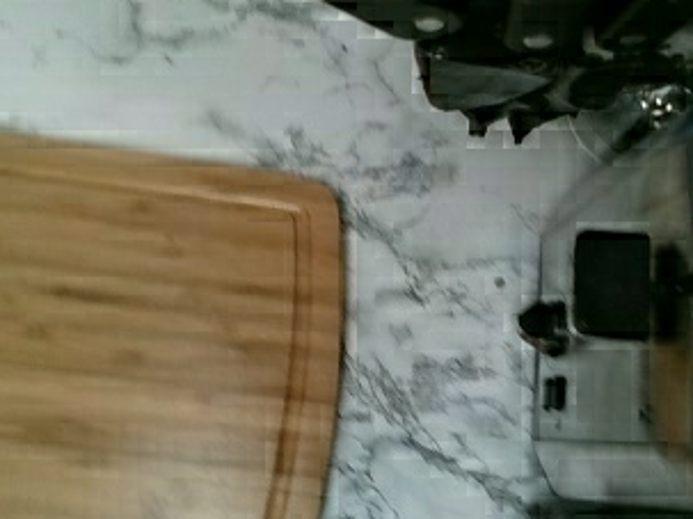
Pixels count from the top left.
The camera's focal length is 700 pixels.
Identify whichever of the point at 588,474 and the point at 239,442 lies farther from the camera. Answer in a sentence. The point at 239,442 is the farther one.
How far is the point at 85,428 to the point at 357,147? Tell me briefly. 21.0 centimetres
Report the depth value at the point at 364,129. Tell me briefly. 41.7 centimetres.
